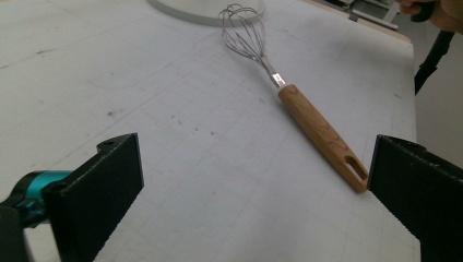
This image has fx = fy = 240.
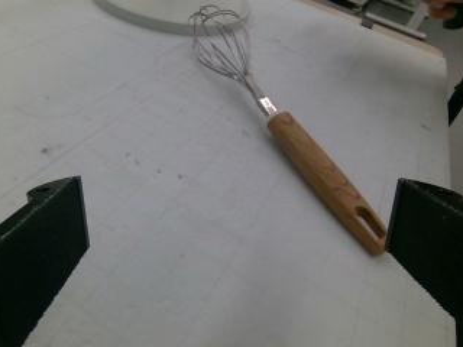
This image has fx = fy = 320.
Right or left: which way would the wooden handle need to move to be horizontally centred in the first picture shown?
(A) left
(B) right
(A)
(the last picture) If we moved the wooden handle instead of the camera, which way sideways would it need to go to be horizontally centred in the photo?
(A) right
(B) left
(B)
